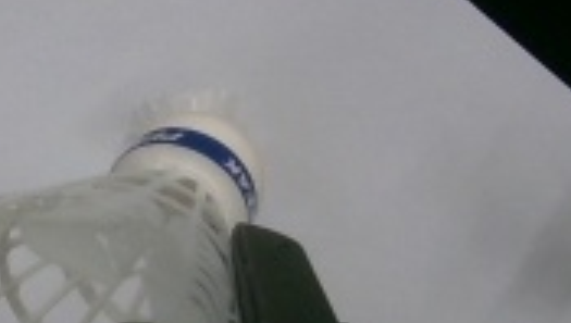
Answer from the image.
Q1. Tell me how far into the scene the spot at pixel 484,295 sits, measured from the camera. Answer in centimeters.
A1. about 47.3 centimeters

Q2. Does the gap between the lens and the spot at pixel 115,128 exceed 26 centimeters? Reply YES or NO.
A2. YES

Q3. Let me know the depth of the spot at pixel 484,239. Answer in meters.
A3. about 0.496 meters

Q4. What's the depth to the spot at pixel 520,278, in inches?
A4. about 19.4 inches

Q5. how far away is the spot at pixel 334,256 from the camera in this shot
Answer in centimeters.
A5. about 43.9 centimeters

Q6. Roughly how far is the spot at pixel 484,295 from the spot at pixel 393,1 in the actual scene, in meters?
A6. about 0.238 meters

